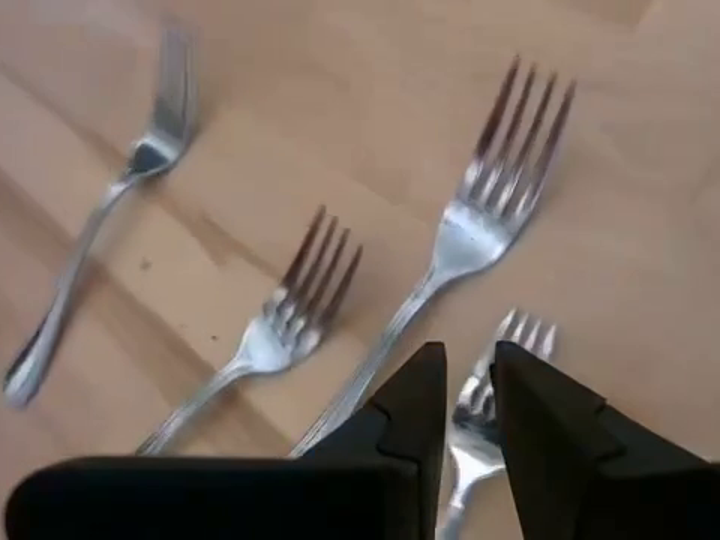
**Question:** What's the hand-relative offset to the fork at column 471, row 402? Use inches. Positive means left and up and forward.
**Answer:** [-0.2, -1.7, +1.6]

